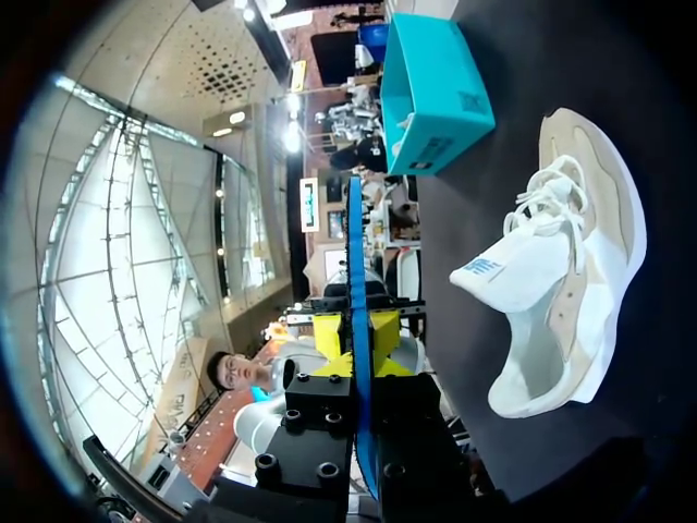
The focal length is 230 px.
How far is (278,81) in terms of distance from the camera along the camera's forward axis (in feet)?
14.72

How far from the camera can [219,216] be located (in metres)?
5.19

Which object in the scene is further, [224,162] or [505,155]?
[224,162]

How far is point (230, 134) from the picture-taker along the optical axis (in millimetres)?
4819

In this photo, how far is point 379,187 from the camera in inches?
134.13

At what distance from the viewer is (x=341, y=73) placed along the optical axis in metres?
4.13

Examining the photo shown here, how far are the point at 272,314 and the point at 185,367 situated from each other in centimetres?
343.9

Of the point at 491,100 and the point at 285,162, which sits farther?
the point at 285,162

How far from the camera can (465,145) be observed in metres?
0.38

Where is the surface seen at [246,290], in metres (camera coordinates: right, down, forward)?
(-3.480, 0.664, 6.165)

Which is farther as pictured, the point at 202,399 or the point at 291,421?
the point at 202,399

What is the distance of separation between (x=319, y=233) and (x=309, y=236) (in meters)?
0.36

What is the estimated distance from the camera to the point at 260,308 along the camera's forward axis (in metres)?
6.36

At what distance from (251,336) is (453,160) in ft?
22.27

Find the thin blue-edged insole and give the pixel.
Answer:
(354, 251)

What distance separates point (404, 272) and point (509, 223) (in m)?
1.33

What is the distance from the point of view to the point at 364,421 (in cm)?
8.0

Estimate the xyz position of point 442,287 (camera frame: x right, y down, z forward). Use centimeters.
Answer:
(23.3, 5.7, 65.0)
